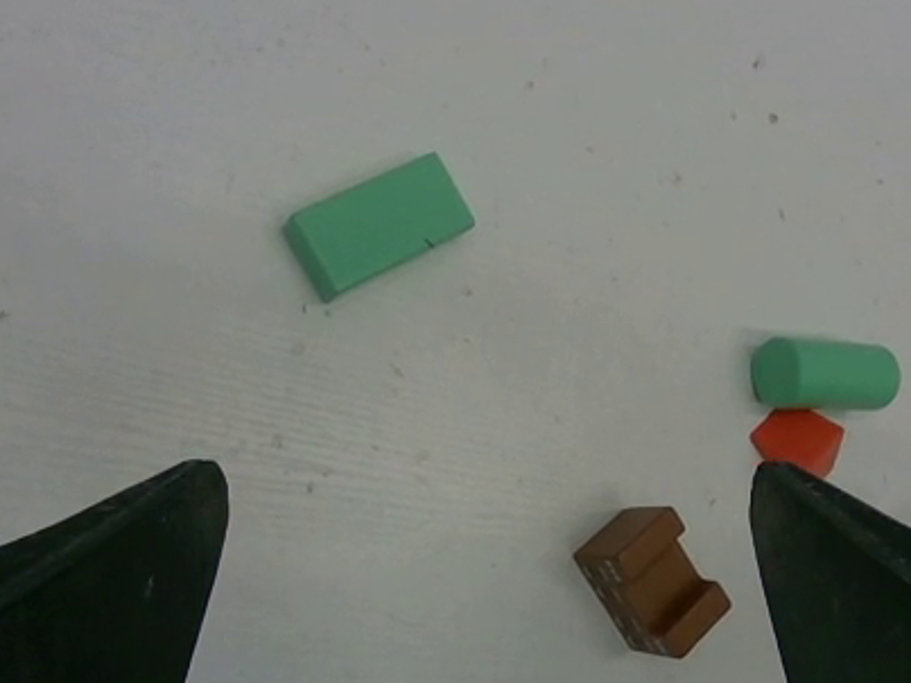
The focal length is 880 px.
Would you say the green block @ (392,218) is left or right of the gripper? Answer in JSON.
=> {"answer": "left"}
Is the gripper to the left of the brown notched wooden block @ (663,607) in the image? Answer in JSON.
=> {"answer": true}
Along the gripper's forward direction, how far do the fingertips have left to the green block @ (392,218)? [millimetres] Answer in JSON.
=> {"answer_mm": 158}
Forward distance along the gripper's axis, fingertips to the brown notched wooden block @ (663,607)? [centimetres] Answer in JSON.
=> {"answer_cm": 6.6}
